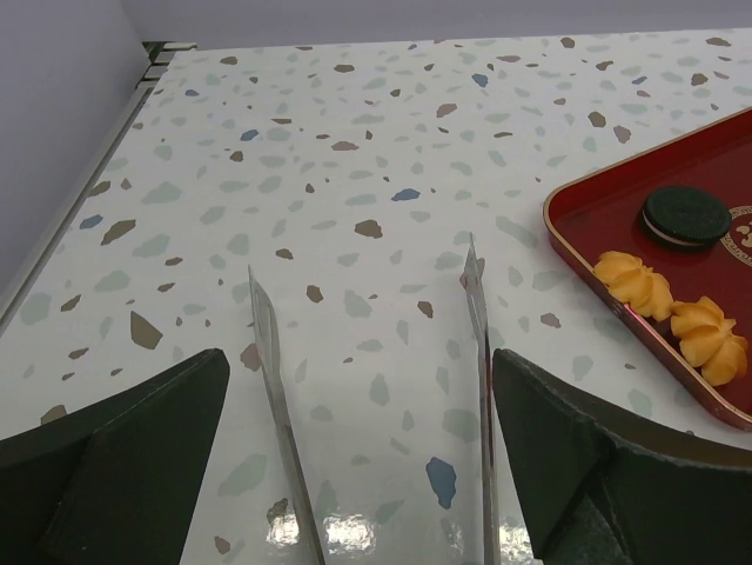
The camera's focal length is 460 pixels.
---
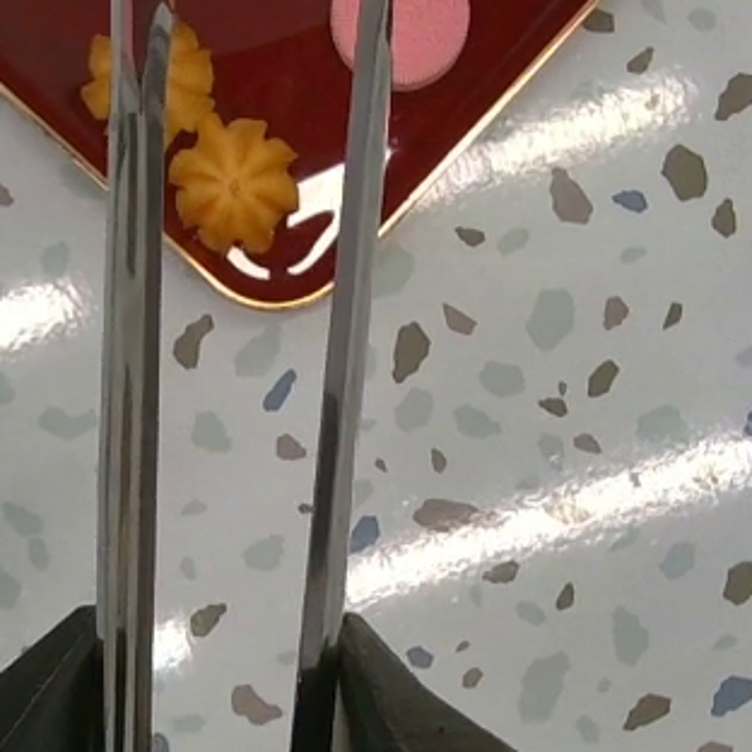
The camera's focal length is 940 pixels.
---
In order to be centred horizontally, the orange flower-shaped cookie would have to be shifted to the right.
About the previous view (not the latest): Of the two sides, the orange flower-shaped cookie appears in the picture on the right.
